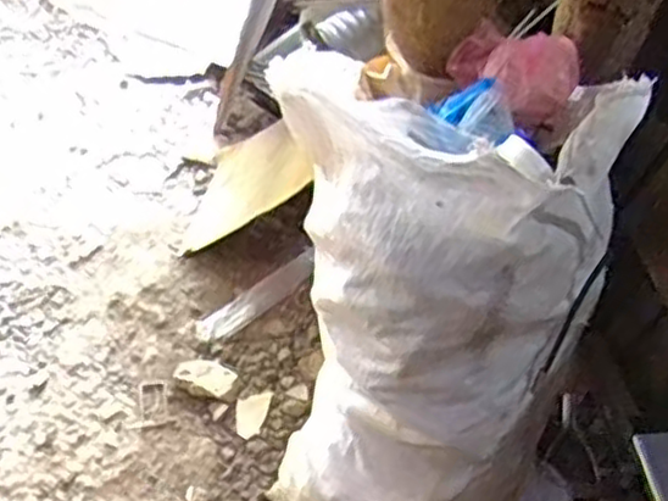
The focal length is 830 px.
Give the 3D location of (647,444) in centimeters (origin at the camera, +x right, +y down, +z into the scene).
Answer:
(39.6, 24.4, 100.5)

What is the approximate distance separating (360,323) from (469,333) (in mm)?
151

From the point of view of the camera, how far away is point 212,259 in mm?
1856

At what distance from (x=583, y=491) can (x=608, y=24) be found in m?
0.837

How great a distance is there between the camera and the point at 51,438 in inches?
63.87

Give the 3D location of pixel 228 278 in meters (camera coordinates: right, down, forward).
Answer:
(-0.232, 0.066, 1.864)

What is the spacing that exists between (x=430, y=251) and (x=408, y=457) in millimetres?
378

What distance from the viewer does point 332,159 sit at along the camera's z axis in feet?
3.460

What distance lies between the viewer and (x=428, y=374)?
1104 mm

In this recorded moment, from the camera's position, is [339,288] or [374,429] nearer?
[339,288]

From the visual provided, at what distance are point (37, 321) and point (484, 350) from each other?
1.087m

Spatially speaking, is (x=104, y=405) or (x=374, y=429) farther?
(x=104, y=405)

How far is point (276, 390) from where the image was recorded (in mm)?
1688

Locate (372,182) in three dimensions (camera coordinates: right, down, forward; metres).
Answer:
(0.047, -0.079, 1.004)

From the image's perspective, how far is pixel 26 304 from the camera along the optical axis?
1815 millimetres

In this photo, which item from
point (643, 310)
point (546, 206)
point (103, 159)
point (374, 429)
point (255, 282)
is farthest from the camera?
point (103, 159)

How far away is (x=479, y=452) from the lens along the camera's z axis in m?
1.193

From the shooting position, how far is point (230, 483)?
1.568 metres

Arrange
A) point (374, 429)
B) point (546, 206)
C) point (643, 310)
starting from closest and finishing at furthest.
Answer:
point (546, 206), point (374, 429), point (643, 310)

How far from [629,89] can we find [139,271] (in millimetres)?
1162

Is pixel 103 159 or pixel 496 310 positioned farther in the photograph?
pixel 103 159

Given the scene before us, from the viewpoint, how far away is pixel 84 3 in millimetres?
2544

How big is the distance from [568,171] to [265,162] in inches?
40.91
